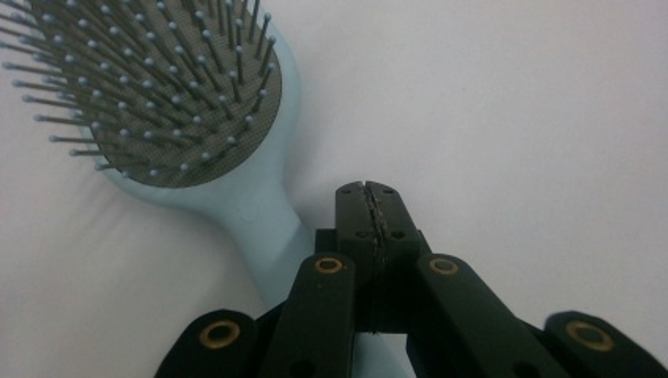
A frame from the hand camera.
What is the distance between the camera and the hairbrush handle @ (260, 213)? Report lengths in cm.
Approximately 8.9 centimeters.
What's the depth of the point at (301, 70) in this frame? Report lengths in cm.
Approximately 13.0 centimeters.
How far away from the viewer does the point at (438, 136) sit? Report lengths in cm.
Approximately 12.6 centimeters.
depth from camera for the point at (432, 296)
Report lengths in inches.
Approximately 2.4 inches.
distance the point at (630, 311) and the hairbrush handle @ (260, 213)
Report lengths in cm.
Approximately 12.8 centimeters.
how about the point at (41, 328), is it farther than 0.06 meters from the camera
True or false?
True.
